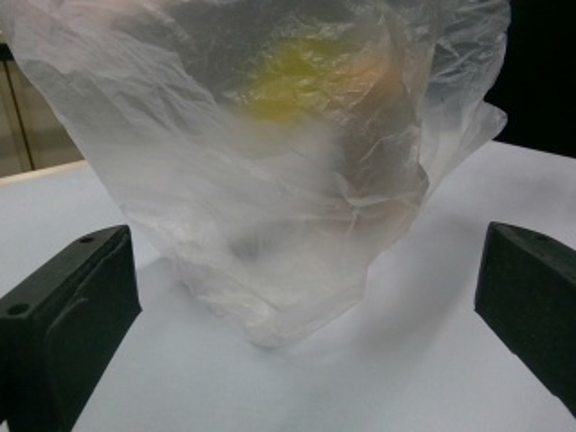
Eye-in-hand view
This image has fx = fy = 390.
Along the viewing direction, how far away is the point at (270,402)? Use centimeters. Approximately 18.6 cm.
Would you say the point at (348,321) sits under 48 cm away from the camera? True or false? True
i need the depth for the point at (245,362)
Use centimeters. It's roughly 20.3 cm from the lens.
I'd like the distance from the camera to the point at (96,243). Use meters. Roughly 0.080 m from the viewpoint.
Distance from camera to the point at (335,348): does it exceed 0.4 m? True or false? False
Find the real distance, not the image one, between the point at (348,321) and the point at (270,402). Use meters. Straight line: 0.073 m.
